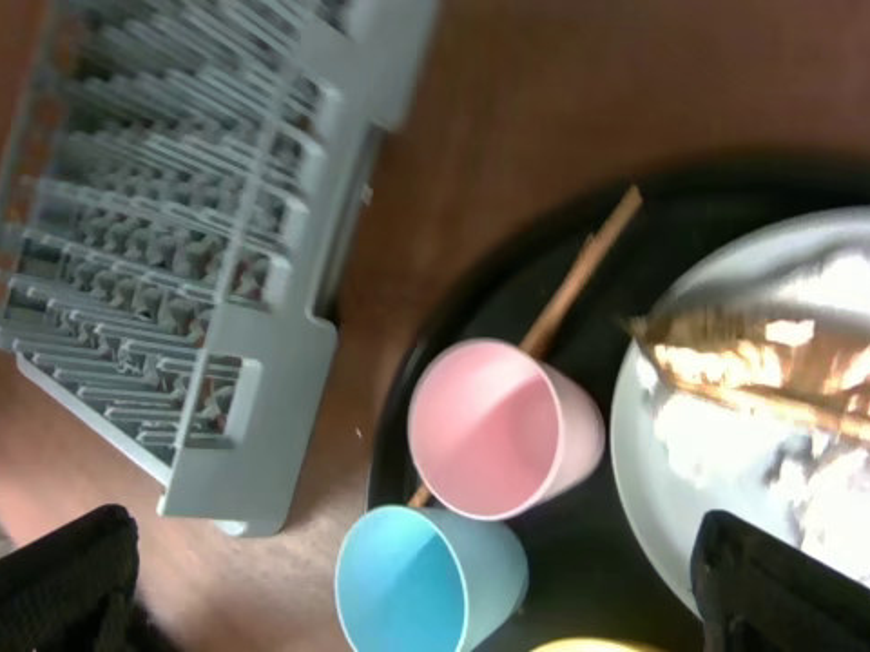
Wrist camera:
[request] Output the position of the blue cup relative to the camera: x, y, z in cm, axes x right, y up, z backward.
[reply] 1.0, -13.1, -32.0
